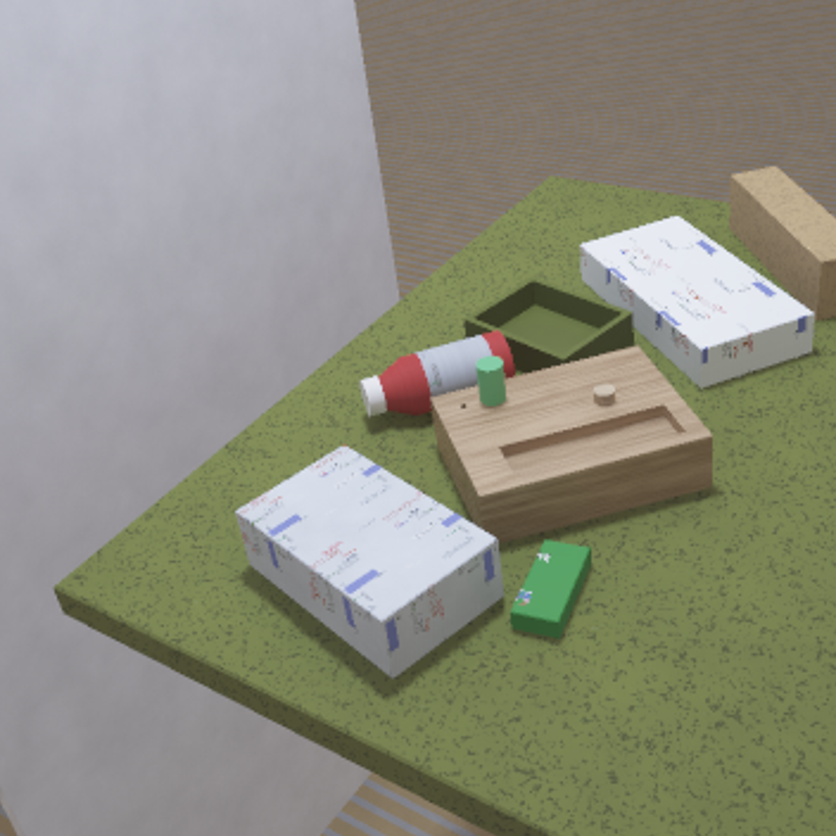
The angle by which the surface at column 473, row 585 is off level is 90°.
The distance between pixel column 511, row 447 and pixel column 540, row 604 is 13.4 cm.
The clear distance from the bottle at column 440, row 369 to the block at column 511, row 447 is 2.9 cm.
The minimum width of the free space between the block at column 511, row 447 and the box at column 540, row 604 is 2.4 cm.
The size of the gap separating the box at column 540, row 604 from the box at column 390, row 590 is 1.4 cm.
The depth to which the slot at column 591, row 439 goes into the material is 1.0 cm.
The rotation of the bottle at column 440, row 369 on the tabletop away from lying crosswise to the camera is 17°.
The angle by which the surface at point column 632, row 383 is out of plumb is 90°.
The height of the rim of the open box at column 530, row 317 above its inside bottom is 2.5 cm.
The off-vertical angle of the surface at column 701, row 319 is 90°.
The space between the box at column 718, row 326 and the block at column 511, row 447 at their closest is 4.4 cm.
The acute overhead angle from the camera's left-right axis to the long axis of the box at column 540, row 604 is 67°.
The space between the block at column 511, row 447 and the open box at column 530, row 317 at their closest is 2.8 cm.
